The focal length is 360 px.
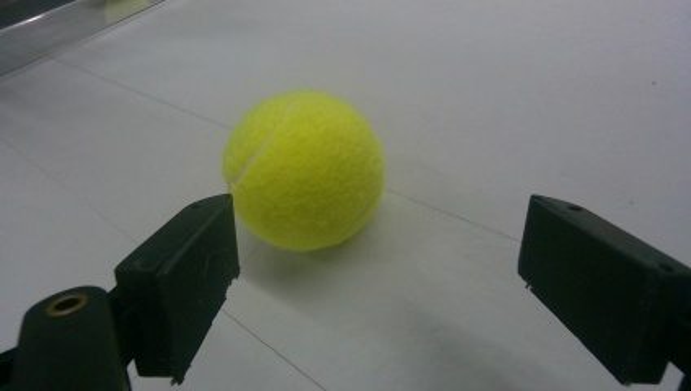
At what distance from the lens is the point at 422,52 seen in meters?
0.278

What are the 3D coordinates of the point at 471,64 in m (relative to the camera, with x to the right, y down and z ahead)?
(0.092, -0.095, 0.256)

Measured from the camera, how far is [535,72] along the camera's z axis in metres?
0.240

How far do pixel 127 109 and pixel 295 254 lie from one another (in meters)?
0.208

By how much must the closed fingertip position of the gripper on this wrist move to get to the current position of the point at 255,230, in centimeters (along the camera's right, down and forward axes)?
(-4.4, 0.7, 2.7)

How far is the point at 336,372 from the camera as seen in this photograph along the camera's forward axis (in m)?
0.128

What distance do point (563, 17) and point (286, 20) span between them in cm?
25.1

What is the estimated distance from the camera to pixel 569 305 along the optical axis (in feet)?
0.259

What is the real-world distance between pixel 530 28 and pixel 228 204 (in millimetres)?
296

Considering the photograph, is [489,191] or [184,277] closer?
[184,277]

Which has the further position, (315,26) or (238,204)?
(315,26)

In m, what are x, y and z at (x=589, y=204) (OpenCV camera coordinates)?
(0.113, 0.004, 0.163)

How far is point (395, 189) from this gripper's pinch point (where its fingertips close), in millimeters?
75

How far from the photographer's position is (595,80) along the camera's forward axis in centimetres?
22.6

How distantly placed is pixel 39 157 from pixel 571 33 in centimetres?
40.0

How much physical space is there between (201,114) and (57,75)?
19.7cm

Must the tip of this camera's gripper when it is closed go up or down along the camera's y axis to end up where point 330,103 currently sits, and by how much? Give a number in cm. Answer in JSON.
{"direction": "up", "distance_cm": 4.2}

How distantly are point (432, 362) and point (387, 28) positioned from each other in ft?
0.922

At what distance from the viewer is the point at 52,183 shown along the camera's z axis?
22.5 centimetres

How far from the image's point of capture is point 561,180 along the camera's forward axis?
0.573 feet

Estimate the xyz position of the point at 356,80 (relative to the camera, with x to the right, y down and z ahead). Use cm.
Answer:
(0.8, -8.5, 26.2)

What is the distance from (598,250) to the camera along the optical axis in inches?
2.78

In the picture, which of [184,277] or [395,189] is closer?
[184,277]

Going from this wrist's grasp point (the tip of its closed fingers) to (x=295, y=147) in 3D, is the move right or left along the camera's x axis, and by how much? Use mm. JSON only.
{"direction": "left", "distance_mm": 26}

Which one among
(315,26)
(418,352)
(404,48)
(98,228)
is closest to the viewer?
(418,352)

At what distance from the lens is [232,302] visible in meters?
0.153

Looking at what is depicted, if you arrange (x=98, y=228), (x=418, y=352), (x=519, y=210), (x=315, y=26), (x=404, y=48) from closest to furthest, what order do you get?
1. (x=418, y=352)
2. (x=519, y=210)
3. (x=98, y=228)
4. (x=404, y=48)
5. (x=315, y=26)
